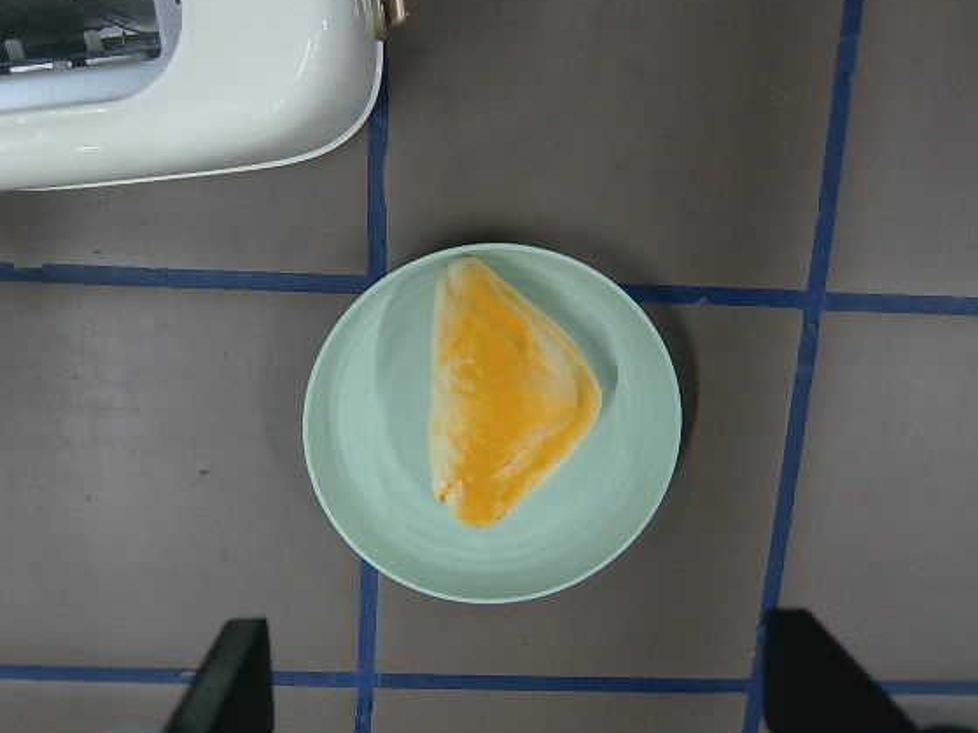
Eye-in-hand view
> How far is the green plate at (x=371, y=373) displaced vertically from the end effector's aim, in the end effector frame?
up by 0.014 m
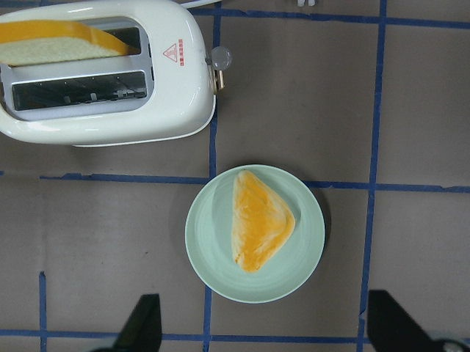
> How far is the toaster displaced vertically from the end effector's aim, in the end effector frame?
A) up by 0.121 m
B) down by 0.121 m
A) up by 0.121 m
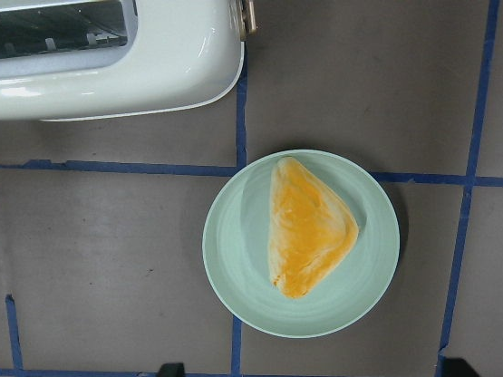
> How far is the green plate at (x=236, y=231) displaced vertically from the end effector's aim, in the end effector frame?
up by 0.018 m
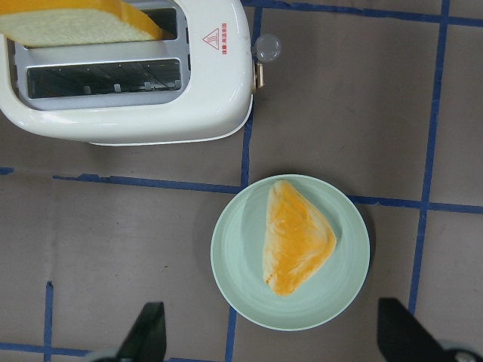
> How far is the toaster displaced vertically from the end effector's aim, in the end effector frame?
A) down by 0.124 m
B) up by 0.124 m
B) up by 0.124 m
